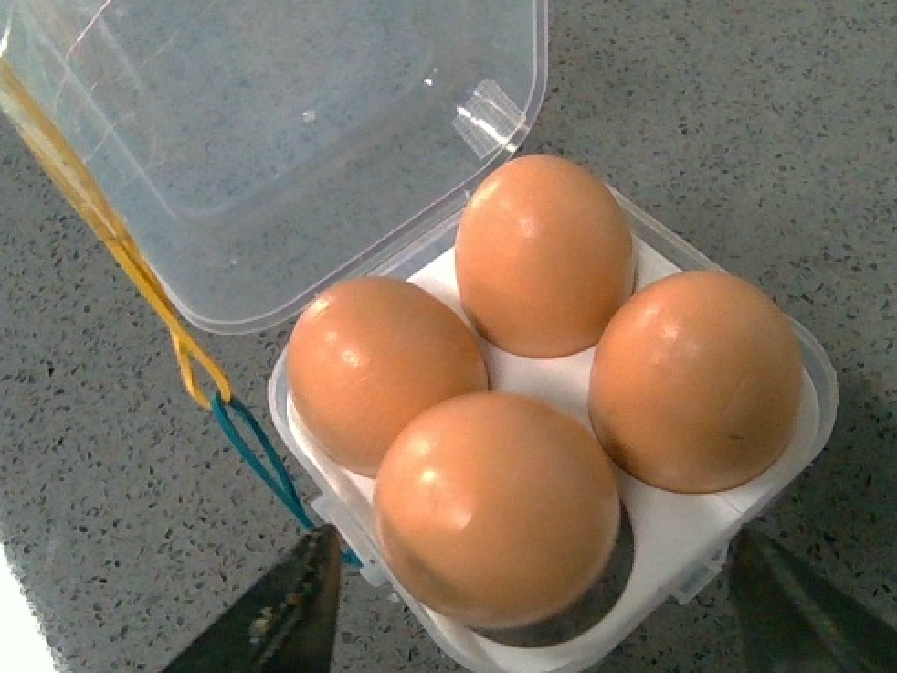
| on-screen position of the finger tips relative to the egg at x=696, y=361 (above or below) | Below. |
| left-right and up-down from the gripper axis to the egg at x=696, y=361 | 0.03 meters right, 0.01 meters up. |
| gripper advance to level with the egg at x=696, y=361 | 0.04 meters. |
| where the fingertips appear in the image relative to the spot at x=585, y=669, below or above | Above. |
